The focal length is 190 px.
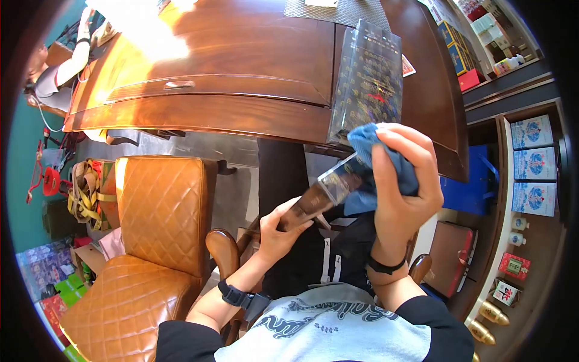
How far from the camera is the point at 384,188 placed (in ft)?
0.469

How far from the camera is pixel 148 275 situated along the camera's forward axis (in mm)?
477

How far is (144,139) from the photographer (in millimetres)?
959

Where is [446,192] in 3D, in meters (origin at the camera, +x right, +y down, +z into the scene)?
(0.936, 0.064, 0.802)

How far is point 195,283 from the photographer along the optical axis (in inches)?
20.67

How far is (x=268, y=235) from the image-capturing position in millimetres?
308

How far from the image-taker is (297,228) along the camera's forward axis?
0.308 metres

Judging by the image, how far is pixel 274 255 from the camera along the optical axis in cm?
31.6

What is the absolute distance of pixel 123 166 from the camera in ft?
1.732

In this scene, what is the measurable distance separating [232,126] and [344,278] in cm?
38.7

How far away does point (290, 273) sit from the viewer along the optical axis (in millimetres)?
386

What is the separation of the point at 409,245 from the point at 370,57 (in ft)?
3.444

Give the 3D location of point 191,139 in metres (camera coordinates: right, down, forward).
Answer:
(-0.573, -0.248, 0.963)

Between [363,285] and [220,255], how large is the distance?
1.086ft

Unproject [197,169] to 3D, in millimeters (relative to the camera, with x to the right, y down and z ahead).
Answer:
(-293, -37, 547)

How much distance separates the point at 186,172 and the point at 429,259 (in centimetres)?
80.4
